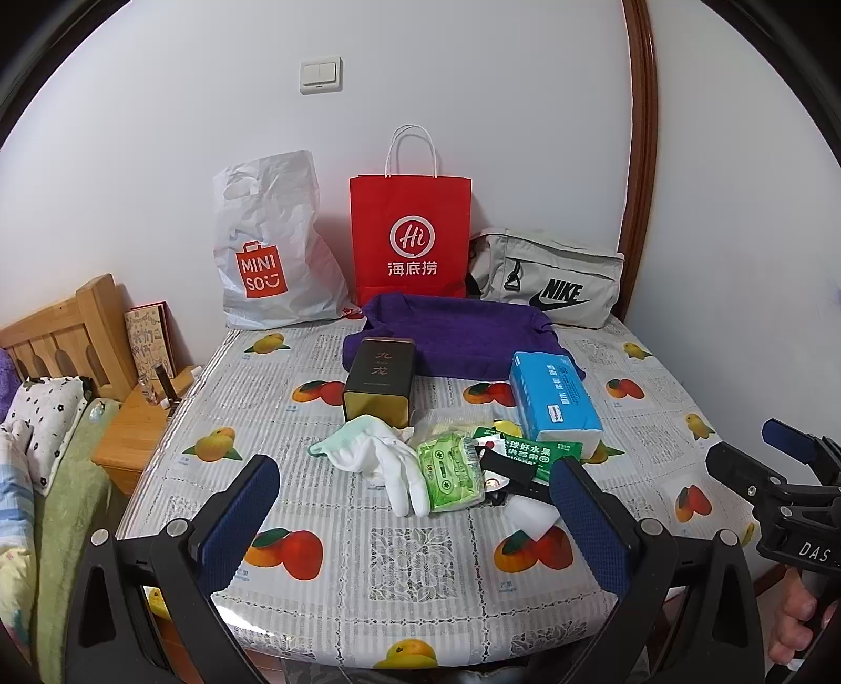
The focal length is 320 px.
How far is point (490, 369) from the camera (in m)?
0.479
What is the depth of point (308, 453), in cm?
36.5
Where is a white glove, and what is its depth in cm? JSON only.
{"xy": [366, 447], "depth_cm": 31.0}
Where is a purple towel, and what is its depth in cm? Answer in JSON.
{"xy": [462, 338], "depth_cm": 57.7}
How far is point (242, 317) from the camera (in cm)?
57.7
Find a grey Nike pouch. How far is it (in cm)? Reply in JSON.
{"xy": [515, 267], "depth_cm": 61.3}
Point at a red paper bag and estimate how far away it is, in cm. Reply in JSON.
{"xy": [410, 224], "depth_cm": 56.9}
